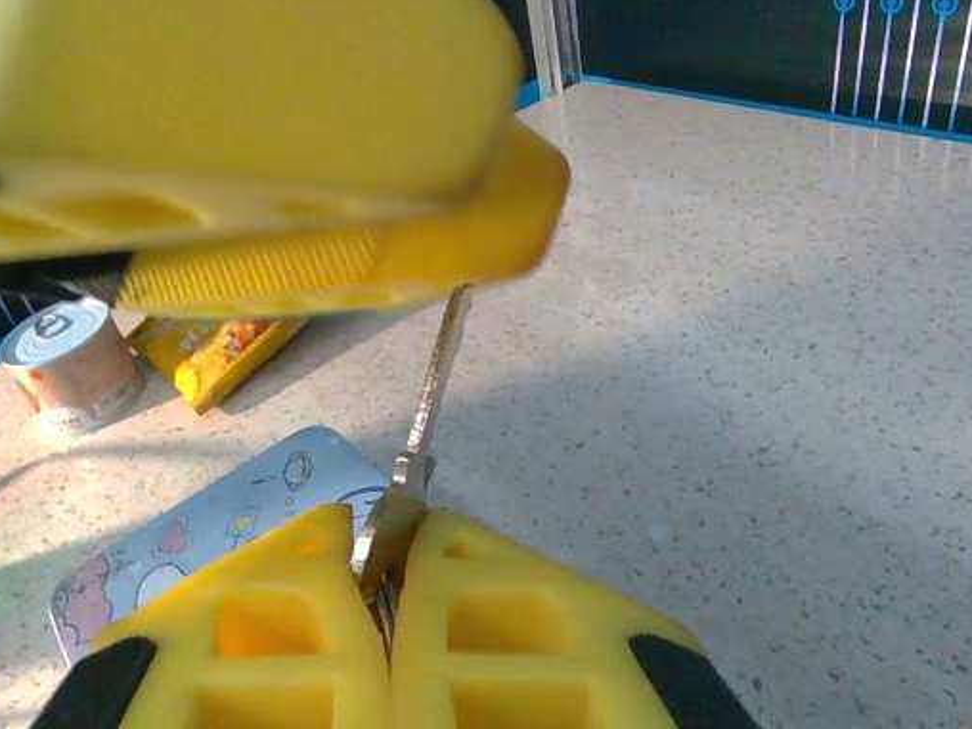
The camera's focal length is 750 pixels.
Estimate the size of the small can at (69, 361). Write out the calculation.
True span: about 9.4 cm
Edges: (40, 312), (107, 426)
Span in the image = sqrt((107 - 40)^2 + (426 - 312)^2) = 132 px
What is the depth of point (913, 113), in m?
0.600
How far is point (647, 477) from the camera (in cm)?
35.7
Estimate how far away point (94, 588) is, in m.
0.277
